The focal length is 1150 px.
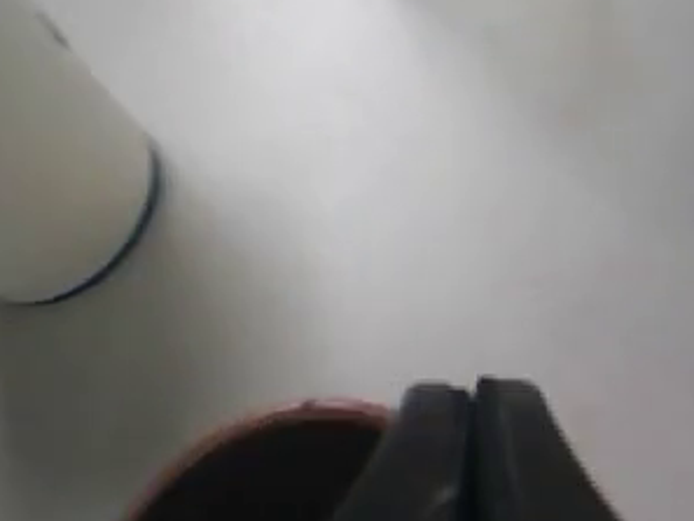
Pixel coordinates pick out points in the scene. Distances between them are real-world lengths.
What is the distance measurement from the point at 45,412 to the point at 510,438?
0.195 m

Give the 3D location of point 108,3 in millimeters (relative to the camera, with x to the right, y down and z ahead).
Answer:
(-64, -70, 318)

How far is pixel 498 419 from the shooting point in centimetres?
10.6

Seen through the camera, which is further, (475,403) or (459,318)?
(459,318)

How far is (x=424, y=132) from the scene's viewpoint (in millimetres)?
267

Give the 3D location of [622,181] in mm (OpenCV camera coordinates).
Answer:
(59, -17, 244)

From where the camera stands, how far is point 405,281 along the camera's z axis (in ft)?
0.837

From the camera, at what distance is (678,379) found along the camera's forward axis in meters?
0.225

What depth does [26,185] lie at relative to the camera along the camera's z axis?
9.58 inches

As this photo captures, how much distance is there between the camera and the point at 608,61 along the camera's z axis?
255 mm

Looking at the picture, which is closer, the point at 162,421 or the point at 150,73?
the point at 162,421

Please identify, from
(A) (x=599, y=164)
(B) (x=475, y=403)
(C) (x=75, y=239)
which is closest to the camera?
(B) (x=475, y=403)

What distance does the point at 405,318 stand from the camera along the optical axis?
0.827 ft

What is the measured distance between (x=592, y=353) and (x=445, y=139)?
0.062 meters

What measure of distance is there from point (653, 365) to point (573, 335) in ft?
0.058

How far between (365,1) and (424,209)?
0.061m

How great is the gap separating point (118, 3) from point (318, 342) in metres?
0.119

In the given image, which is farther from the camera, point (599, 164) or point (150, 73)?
point (150, 73)

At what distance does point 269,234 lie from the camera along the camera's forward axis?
10.73 inches

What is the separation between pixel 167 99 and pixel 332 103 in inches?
1.83

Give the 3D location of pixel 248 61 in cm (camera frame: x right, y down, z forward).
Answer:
(-2.5, -5.0, 29.3)

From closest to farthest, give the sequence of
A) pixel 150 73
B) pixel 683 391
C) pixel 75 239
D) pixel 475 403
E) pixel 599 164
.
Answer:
pixel 475 403 < pixel 683 391 < pixel 599 164 < pixel 75 239 < pixel 150 73

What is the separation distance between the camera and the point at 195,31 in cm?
30.3
